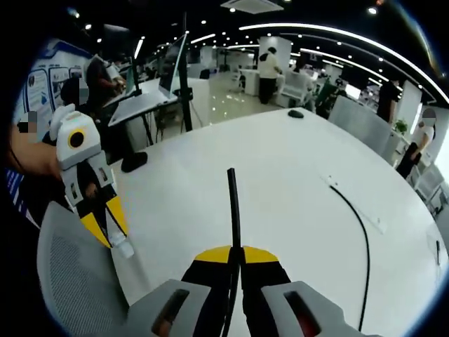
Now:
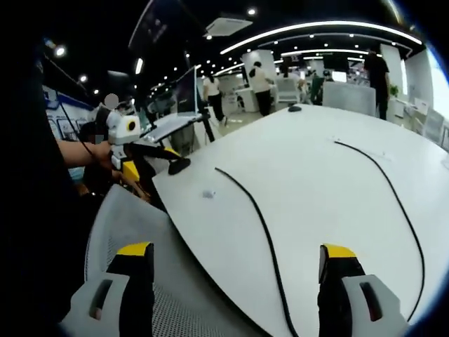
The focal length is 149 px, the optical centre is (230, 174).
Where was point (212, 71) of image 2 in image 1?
[224, 44]
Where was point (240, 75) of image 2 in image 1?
[252, 55]
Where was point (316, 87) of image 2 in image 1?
[325, 93]
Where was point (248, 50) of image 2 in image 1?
[269, 34]
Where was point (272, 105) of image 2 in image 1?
[274, 94]
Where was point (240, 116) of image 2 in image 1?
[237, 95]
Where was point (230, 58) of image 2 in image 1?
[247, 36]
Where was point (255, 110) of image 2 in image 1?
[254, 94]
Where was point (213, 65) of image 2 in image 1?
[228, 38]
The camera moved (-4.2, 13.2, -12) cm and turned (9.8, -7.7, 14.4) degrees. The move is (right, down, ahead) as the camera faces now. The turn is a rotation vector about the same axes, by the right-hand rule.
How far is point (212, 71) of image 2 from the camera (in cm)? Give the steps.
In image 1: (224, 44)
Lens distortion: too large to triangulate
Depth by eye ≈ 512.3 cm
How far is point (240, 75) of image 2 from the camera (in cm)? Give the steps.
In image 1: (252, 55)
Lens distortion: too large to triangulate
Depth by eye ≈ 493.9 cm
